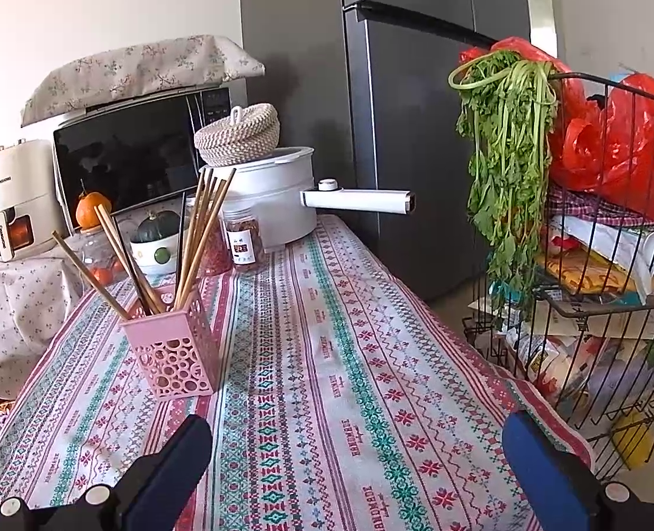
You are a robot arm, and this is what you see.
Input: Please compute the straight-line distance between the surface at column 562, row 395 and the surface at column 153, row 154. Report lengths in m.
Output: 0.893 m.
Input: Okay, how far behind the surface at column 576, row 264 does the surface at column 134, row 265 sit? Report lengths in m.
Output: 0.081 m.
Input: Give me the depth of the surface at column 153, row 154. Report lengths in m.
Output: 0.761 m.
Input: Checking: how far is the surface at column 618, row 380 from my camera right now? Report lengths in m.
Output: 0.288 m.
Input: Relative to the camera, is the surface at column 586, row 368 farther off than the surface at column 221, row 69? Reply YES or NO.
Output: NO.
